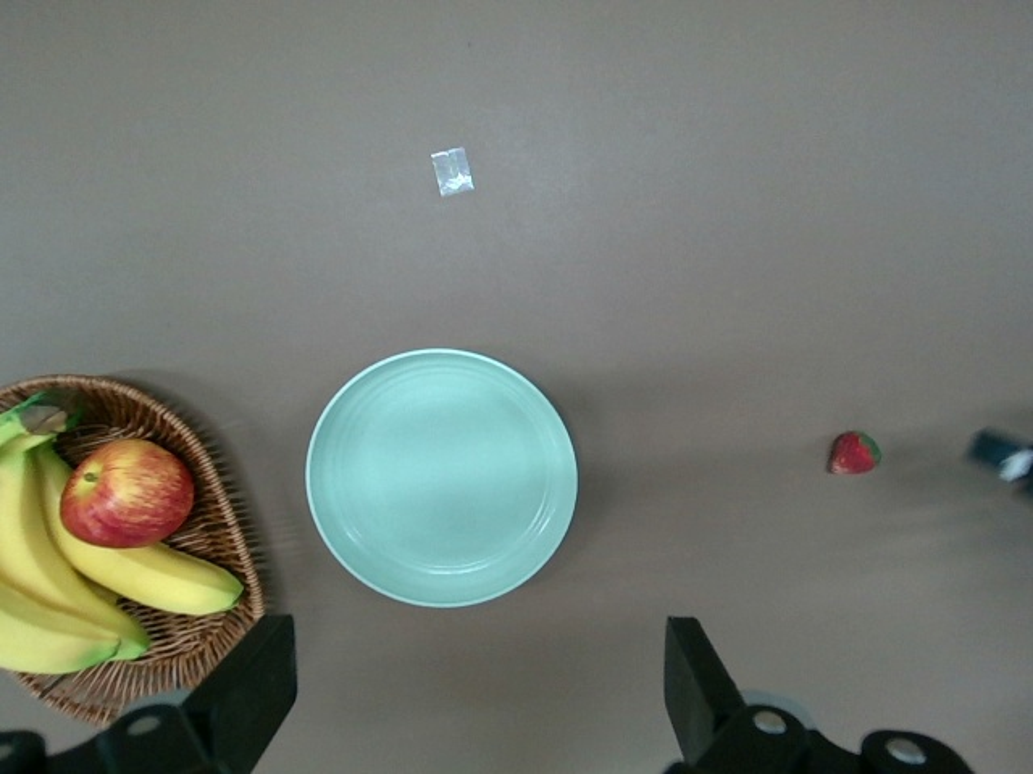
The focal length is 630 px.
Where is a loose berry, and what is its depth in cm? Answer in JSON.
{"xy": [854, 455], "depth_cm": 46.9}
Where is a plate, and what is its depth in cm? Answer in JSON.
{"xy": [443, 478], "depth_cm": 47.9}
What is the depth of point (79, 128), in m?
0.431
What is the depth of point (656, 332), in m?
0.466
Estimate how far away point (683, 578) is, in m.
0.502
